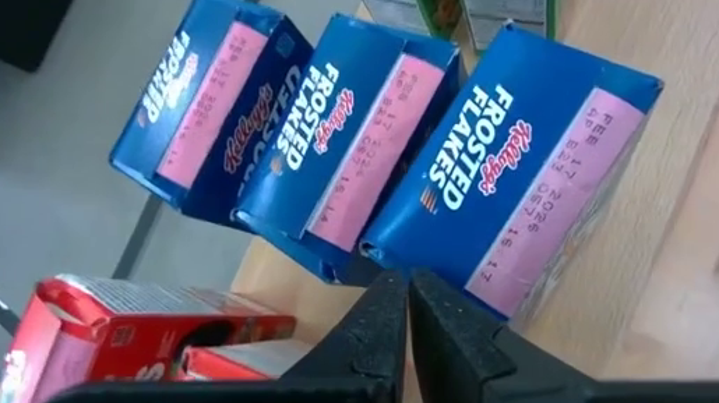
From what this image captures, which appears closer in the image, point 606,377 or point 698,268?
point 606,377

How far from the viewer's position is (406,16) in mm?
237

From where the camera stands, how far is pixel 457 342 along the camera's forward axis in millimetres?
68

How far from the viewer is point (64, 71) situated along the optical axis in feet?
6.595

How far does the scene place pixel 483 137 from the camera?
10.8cm

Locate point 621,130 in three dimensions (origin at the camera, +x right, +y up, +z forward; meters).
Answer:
(0.057, 0.015, 0.096)

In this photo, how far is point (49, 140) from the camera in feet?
6.413

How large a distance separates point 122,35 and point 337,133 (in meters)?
2.166

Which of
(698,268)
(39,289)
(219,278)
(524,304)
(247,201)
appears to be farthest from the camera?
(219,278)

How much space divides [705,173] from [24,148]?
2.432 metres

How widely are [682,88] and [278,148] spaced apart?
0.628 feet

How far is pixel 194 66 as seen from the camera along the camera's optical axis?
0.148 metres

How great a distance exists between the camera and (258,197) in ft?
0.418

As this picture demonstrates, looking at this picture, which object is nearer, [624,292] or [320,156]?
[320,156]

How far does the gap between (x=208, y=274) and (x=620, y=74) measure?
59.54 inches

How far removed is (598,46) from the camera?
0.732 feet

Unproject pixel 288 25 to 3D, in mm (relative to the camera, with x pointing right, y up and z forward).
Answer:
(-23, 58, 150)

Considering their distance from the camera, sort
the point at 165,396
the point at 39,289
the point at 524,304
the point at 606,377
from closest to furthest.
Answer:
1. the point at 165,396
2. the point at 524,304
3. the point at 39,289
4. the point at 606,377

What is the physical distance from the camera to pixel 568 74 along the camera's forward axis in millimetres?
104

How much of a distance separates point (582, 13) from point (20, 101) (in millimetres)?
2529

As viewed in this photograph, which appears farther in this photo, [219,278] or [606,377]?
[219,278]

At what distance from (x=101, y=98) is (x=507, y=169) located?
2132 mm

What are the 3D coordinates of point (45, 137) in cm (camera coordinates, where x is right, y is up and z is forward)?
(-136.3, 27.8, 197.2)
